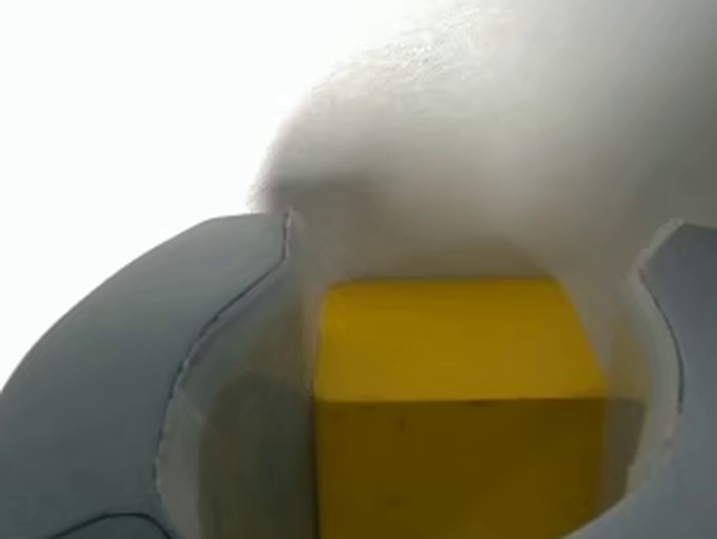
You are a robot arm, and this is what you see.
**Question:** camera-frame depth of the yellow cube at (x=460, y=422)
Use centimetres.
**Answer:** 11.7 cm.

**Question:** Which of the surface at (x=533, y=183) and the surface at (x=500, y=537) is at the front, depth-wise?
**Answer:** The surface at (x=500, y=537) is the nearer one.

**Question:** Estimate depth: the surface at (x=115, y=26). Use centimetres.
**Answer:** 14.2 cm, roughly.

